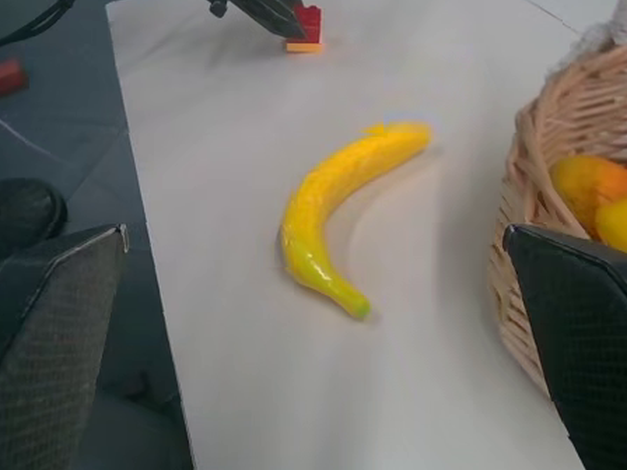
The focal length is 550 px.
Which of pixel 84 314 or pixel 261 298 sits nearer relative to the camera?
pixel 84 314

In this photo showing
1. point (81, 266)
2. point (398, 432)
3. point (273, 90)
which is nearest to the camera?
point (81, 266)

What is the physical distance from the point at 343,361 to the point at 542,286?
0.210 m

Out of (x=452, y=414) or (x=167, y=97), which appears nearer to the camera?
(x=452, y=414)

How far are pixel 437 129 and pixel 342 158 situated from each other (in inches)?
3.88

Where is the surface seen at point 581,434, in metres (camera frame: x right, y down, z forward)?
(0.038, 0.028, 0.082)

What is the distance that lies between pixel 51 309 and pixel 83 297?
11 millimetres

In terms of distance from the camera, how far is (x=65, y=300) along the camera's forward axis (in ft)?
0.242

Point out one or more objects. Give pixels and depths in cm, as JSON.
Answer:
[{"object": "banana", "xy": [312, 206], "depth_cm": 32.4}]

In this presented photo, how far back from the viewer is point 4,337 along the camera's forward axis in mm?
60

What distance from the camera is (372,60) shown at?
0.475 metres

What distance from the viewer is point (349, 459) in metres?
0.262

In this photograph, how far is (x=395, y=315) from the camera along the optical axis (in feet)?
1.012

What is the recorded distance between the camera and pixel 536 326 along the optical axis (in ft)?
0.313

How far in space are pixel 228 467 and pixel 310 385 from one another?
0.055 meters

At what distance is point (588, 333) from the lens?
0.079 metres

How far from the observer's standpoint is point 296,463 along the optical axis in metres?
0.263

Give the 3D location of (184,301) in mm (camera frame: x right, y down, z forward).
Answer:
(-78, 40, 333)
